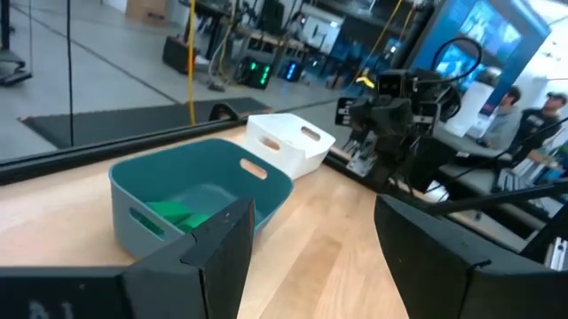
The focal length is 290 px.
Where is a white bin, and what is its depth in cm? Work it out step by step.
Position in the image: (282, 128)
Opposite edges: (248, 118), (320, 162)
Size in the image = √((320 − 248)² + (162 − 118)²) = 84 px
Actual size ≈ 18.4 cm
Depth = focal length × actual size ÷ size in the image = 290 × 18.4 ÷ 84 = 63.5 cm
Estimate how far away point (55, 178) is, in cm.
34.1
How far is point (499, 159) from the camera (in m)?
1.144
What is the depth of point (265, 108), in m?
3.787
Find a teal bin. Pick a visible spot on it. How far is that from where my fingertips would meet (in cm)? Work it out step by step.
Where the fingertips would meet: at (313, 212), depth ≈ 11.0 cm
Teal bin: at (206, 173), depth ≈ 42.8 cm
Ahead = object depth − fingertip depth = 42.8 − 11.0 = 31.8 cm
Right of the fingertips ≈ -12.9 cm
Down from the fingertips ≈ -0.3 cm
Distance = √(ahead² + right² + down²) = √(31.8² + (-12.9)² + (-0.3)²) = 34.3 cm
